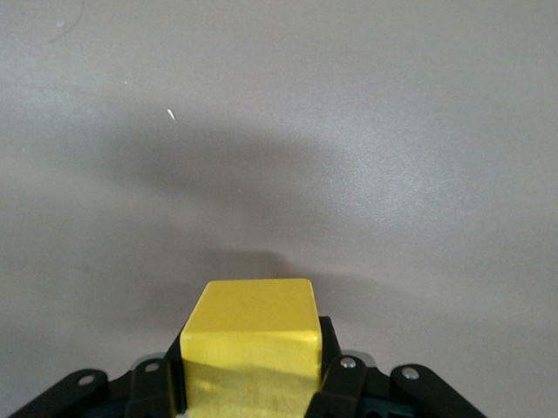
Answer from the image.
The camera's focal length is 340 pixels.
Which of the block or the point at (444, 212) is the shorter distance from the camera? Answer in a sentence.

The block is the nearer one.

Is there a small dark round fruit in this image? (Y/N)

N.

